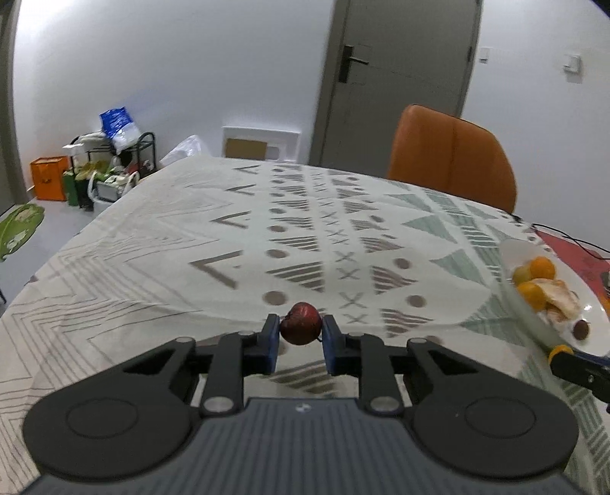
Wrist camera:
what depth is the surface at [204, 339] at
17.9 centimetres.
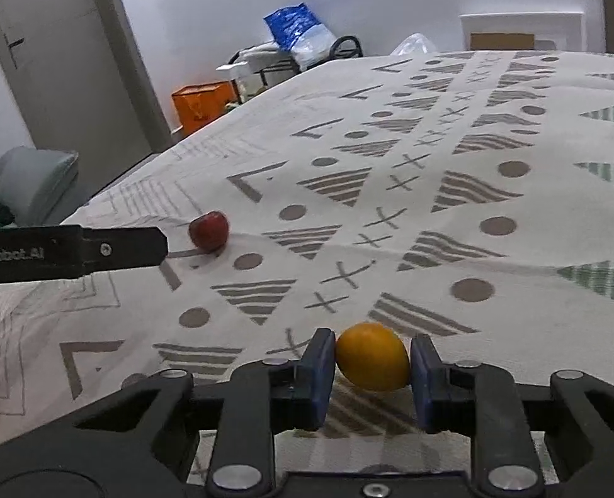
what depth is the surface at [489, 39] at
148.2 centimetres.
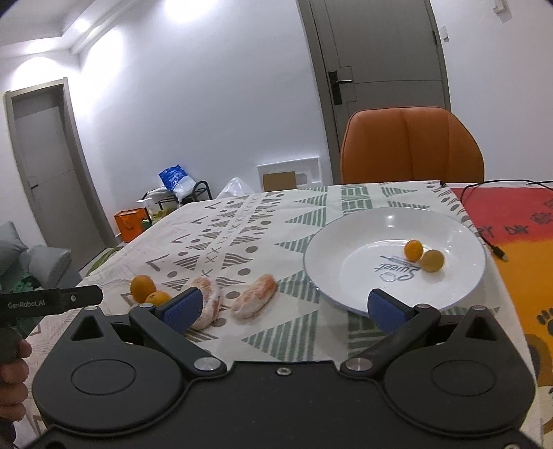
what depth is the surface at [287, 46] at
141.4 centimetres.
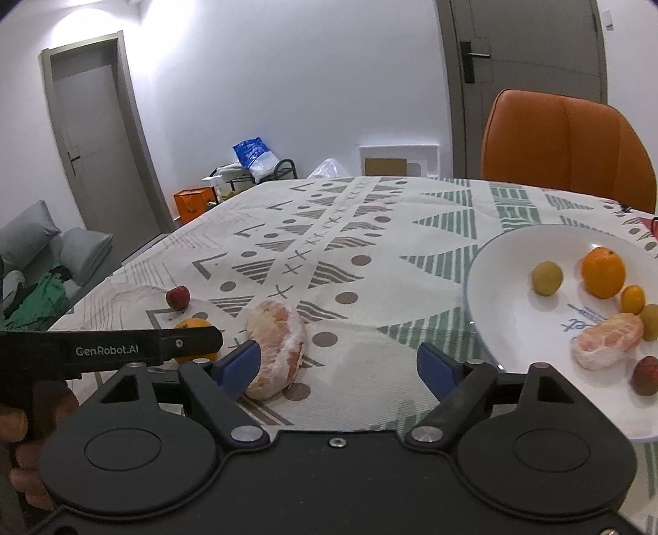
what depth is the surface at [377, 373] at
18.4 centimetres.
